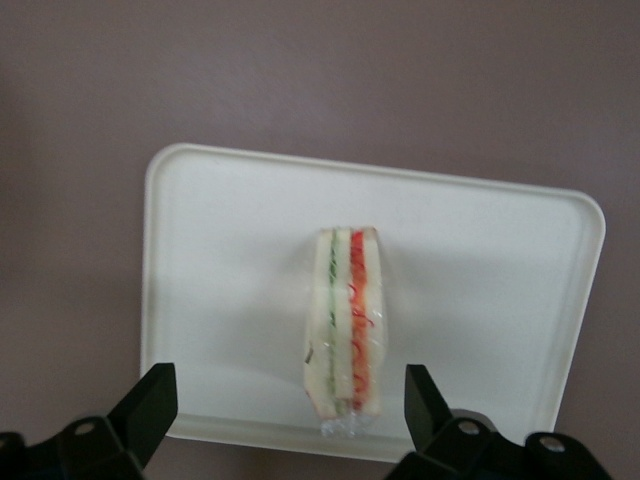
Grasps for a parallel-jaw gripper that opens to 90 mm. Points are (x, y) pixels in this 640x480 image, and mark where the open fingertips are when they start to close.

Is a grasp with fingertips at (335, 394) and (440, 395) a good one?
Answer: No

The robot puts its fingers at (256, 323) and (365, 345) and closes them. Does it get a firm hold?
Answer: No

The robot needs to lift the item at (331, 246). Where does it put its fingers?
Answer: [[291, 345], [395, 367]]

